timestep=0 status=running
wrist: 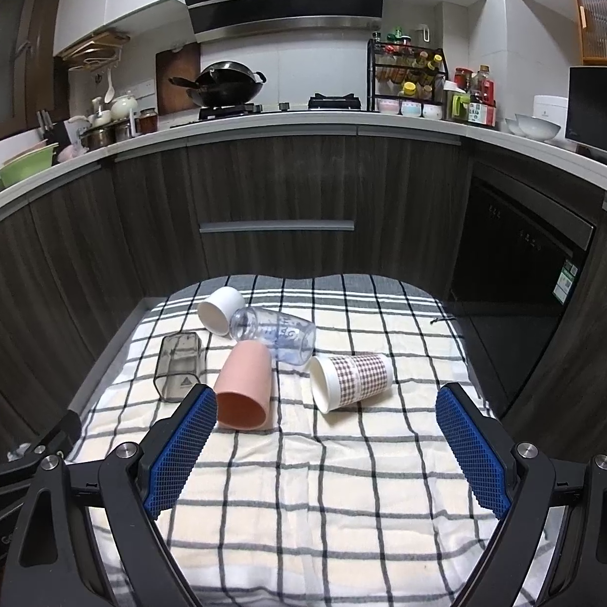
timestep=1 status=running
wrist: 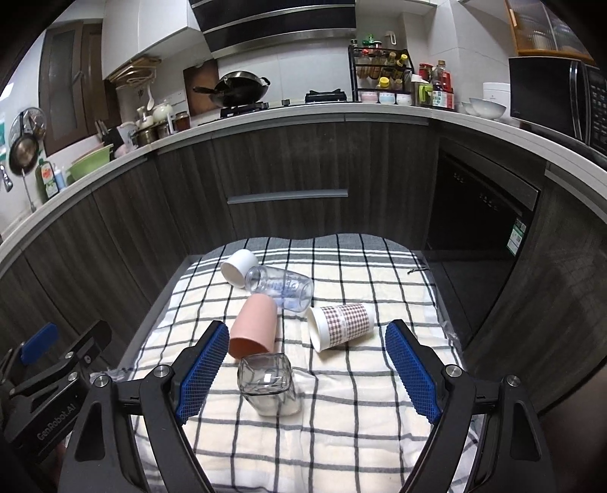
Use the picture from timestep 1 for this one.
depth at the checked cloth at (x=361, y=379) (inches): 12.1
